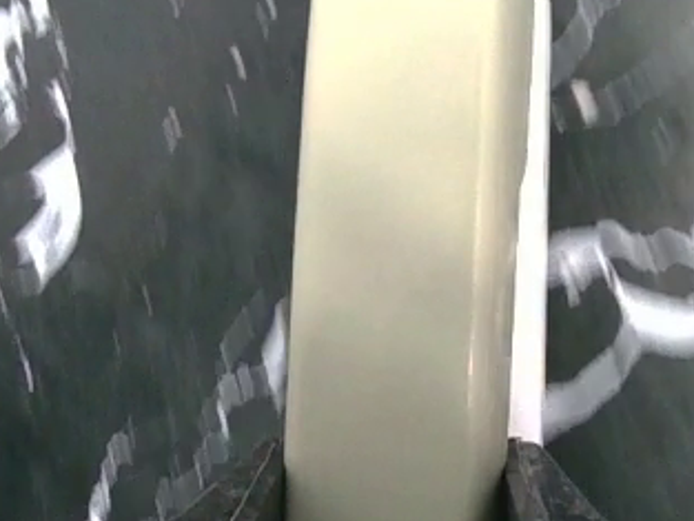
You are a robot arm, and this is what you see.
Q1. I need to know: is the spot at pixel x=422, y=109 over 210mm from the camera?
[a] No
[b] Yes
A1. a

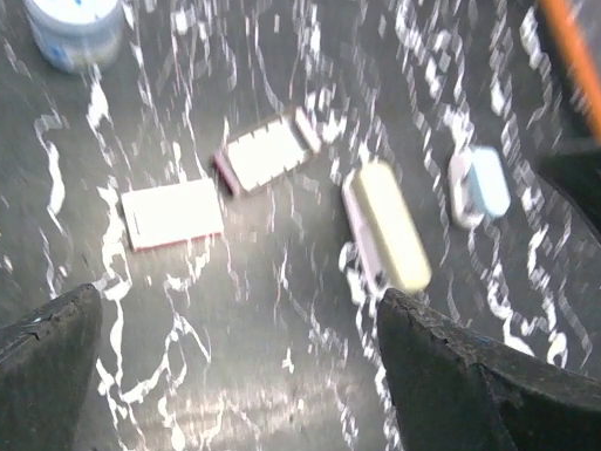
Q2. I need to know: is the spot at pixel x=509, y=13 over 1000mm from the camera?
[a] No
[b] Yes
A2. a

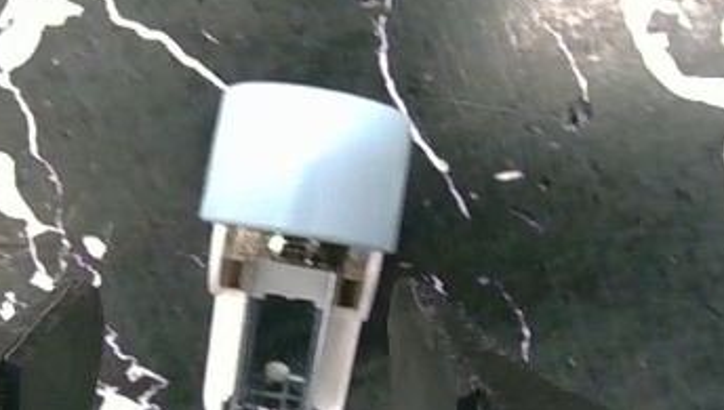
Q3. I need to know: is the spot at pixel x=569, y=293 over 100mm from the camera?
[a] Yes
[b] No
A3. a

